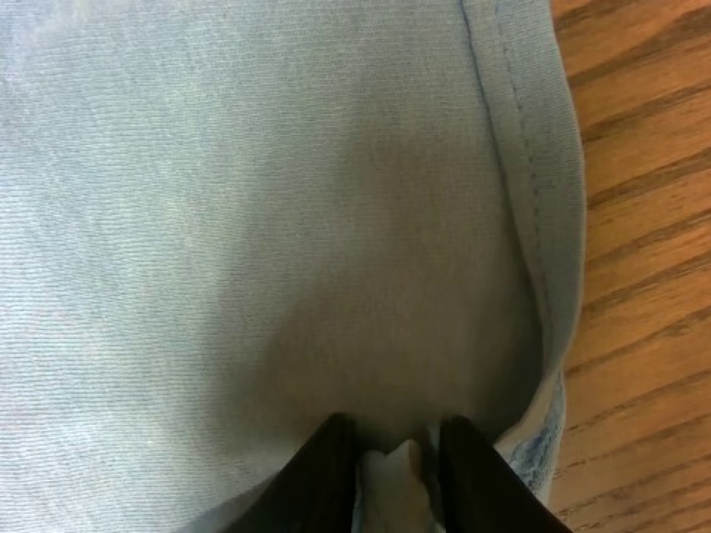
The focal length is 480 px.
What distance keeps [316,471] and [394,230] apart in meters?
0.042

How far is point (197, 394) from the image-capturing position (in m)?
0.097

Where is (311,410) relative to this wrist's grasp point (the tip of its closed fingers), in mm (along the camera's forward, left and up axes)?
(2, 16, 6)

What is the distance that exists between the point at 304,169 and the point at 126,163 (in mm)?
32

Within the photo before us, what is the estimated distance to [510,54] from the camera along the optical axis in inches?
3.16

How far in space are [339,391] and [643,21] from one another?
88 mm

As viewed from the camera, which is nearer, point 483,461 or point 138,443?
point 483,461

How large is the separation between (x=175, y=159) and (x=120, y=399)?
4.8cm

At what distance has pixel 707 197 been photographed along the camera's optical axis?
0.277ft

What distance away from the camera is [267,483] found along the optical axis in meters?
0.101

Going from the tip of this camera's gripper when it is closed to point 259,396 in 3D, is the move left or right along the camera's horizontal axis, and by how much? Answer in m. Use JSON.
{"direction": "left", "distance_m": 0.026}

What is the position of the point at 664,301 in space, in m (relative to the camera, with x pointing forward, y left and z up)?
(0.089, -0.061, -0.007)

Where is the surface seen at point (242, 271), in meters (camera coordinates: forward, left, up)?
(0.091, 0.021, -0.001)

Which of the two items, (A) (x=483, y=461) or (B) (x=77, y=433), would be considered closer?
(A) (x=483, y=461)

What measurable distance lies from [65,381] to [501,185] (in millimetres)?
92

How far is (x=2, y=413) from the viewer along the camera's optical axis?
101 mm

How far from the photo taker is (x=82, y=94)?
8.7 centimetres

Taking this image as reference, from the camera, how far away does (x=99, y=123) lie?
0.087 metres

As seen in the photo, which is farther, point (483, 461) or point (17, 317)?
point (17, 317)

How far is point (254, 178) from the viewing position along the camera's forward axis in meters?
0.088

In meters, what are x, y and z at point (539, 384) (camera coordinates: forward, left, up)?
(0.092, -0.036, -0.023)

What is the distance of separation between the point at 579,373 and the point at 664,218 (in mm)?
34

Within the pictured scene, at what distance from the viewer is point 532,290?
88 millimetres

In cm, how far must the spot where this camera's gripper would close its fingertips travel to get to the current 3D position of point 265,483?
2.9
